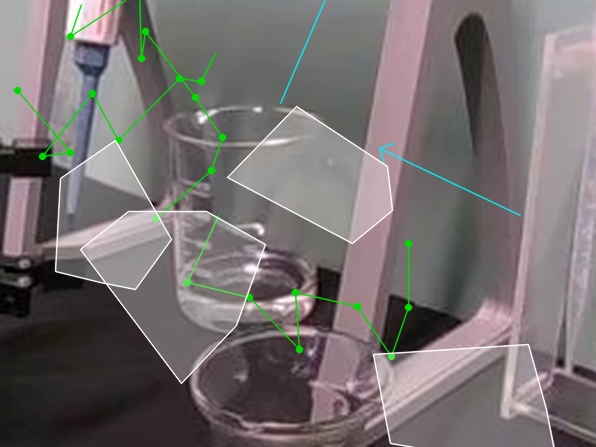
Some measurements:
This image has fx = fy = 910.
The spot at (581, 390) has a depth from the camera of 0.458m.
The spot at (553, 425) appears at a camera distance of 0.438m.
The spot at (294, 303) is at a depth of 0.537m.
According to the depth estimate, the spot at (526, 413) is 0.445m from the camera.
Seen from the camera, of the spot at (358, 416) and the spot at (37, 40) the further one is the spot at (37, 40).
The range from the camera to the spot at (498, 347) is 0.494m.
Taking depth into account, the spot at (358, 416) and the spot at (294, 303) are 0.355m apart.
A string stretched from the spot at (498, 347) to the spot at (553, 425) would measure 0.066m.
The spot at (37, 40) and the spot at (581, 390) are 0.376m apart.
